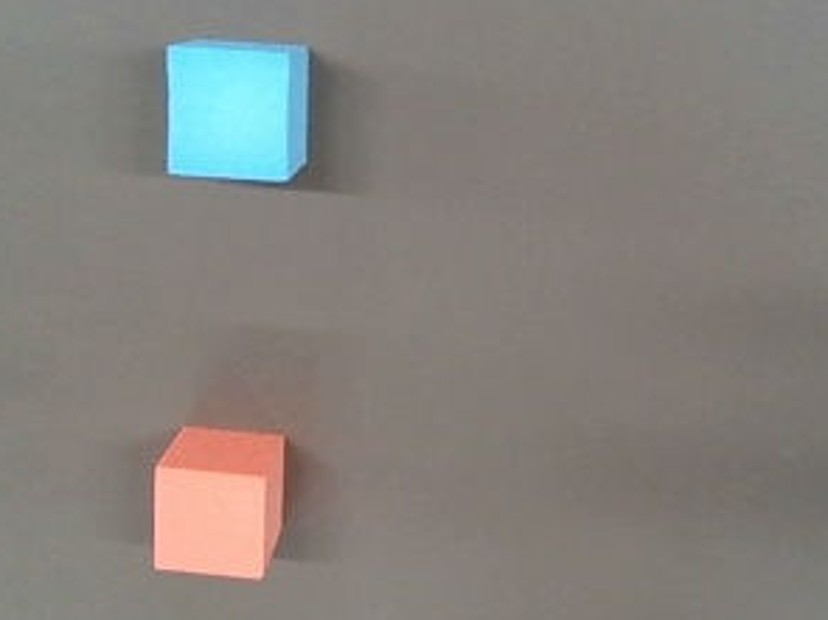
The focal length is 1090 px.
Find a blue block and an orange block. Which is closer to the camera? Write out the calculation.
Blue block: at (239, 113), depth ~ 52.2 cm
Orange block: at (214, 506), depth ~ 58.9 cm
Depths: 52.2 < 58.9
Closer to the camera: blue block
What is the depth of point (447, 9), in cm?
56.0
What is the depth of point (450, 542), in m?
0.655
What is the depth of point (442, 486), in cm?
64.4
